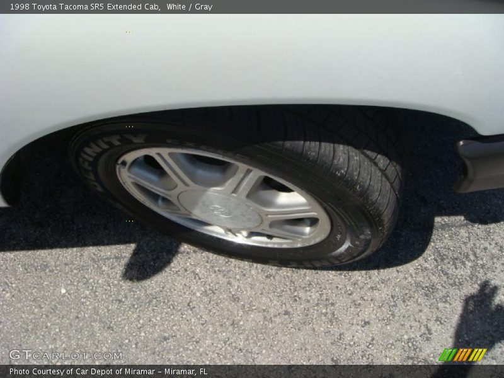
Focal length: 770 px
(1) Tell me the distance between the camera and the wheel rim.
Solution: ~1.33 m.
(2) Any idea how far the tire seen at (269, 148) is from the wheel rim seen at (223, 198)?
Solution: ~0.21 m.
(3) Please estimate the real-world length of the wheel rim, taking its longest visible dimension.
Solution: ~0.39 m.
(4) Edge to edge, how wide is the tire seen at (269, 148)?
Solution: ~0.24 m.
